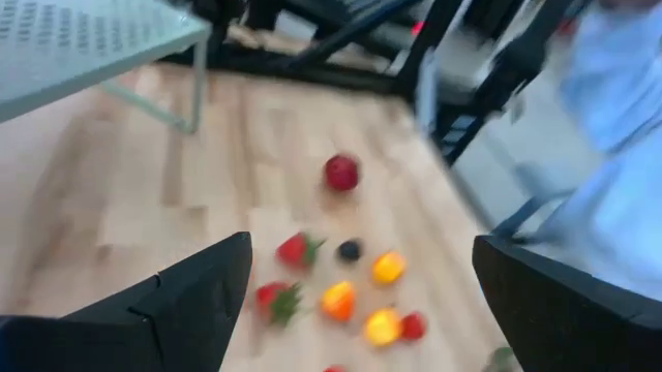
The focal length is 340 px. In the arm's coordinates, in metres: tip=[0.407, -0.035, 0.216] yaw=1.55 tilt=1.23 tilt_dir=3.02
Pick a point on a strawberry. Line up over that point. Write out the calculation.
Strawberry: at (276, 295)
Going straight down, the gripper lands: below the image
Error right in the image ≈ -0.015 m
Error up in the image ≈ 0.083 m
Image right, in the arm's axes = (cos(yaw), sin(yaw)) = (cos(1.55), sin(1.55)) = (0.021, 1.000)
Image up, in the arm's axes = (-sin(yaw), cos(yaw)) = (-1.000, 0.021)
Move = error right · image right + error up · image up = -0.015 · (0.021, 1.000) + 0.083 · (-1.000, 0.021) = (-0.083, -0.013) m
Target = tip + move = (0.407, -0.035) + (-0.083, -0.013) = (0.324, -0.048) m
Length of the move = √((-0.083)² + (-0.013)²) = 0.084 m
Lined up to begin with (within 0.02 m)? 0.084 ≥ 0.02, so no
